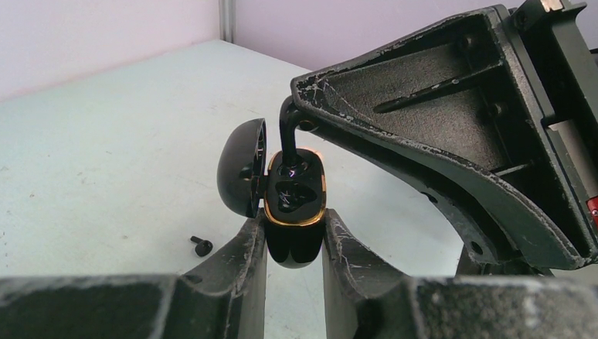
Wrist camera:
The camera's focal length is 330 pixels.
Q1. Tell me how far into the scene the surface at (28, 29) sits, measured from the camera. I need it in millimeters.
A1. It's 534 millimeters away.

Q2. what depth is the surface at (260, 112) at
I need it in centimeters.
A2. Estimated at 59.7 centimeters.

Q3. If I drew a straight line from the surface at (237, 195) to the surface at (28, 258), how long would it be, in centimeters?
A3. About 33.6 centimeters.

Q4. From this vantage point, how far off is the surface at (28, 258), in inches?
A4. Close to 12.8 inches.

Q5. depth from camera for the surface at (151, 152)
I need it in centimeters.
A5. Its depth is about 47.7 centimeters.

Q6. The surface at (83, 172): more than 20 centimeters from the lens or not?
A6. yes

